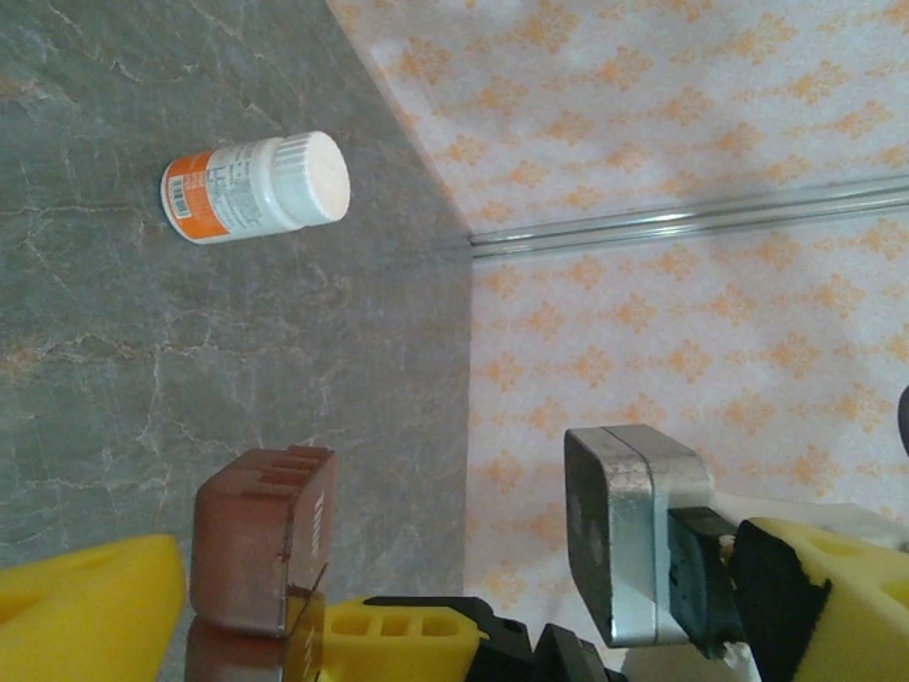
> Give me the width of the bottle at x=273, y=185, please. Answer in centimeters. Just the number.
4.1
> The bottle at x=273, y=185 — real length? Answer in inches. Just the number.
3.5
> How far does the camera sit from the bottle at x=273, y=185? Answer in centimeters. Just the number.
24.8
